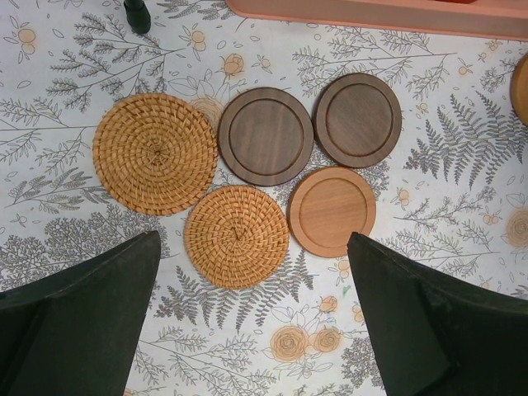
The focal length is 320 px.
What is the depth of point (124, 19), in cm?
27.2
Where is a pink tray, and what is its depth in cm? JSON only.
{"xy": [483, 18], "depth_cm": 29.1}
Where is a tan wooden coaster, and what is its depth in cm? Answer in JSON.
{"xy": [332, 204], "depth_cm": 31.5}
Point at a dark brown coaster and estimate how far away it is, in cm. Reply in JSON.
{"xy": [265, 129], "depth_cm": 29.6}
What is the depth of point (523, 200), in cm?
35.5
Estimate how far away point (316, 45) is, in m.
0.300
